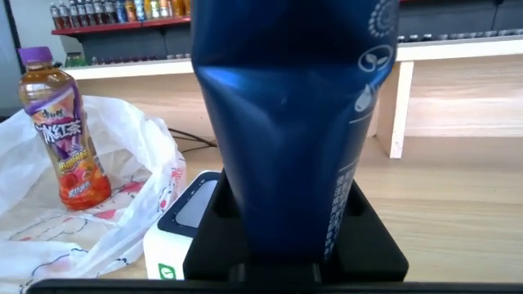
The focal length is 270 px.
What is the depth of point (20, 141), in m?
0.386
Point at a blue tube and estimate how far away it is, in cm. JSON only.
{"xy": [292, 56], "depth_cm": 4.3}
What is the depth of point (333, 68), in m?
0.044
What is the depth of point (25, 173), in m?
0.390
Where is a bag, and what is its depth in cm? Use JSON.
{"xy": [60, 243], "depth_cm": 30.6}
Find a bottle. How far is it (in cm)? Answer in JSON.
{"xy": [50, 95], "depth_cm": 32.3}
